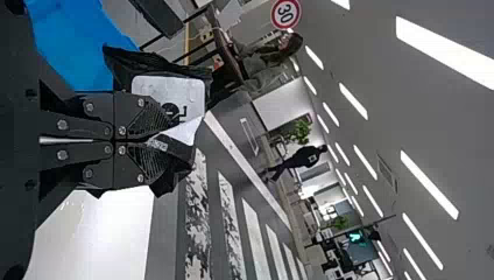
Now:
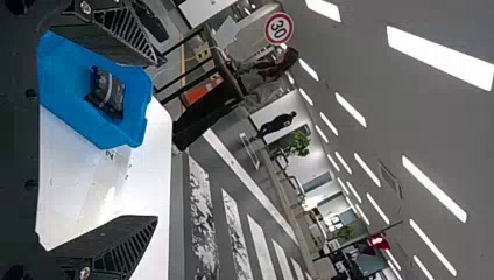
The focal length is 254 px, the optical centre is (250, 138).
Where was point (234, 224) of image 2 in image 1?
[229, 207]
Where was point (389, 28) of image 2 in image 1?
[399, 19]
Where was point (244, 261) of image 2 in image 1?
[235, 243]
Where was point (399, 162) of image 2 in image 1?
[397, 157]
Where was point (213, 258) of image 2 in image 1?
[205, 238]
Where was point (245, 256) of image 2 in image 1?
[237, 238]
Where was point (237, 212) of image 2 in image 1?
[232, 196]
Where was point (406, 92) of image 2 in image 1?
[409, 87]
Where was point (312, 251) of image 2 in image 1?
[305, 238]
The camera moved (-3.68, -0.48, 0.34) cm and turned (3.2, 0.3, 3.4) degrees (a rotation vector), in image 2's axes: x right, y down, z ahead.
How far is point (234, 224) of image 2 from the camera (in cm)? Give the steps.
Match in image 1: (229, 207)
Lens distortion: small
Corrected for the turn = (229, 207) rotated by (-3.2, -0.3, -3.4) degrees = (232, 224)
Disparity in x = 232 - 234 = -2 px, too small to triangulate
Estimated depth ≈ 308.7 cm
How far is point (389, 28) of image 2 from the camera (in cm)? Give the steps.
Match in image 1: (399, 19)
Lens distortion: small
Corrected for the turn = (399, 19) rotated by (-3.2, -0.3, -3.4) degrees = (387, 28)
Disparity in x = 387 - 389 = -2 px, too small to triangulate
Estimated depth ≈ 278.6 cm
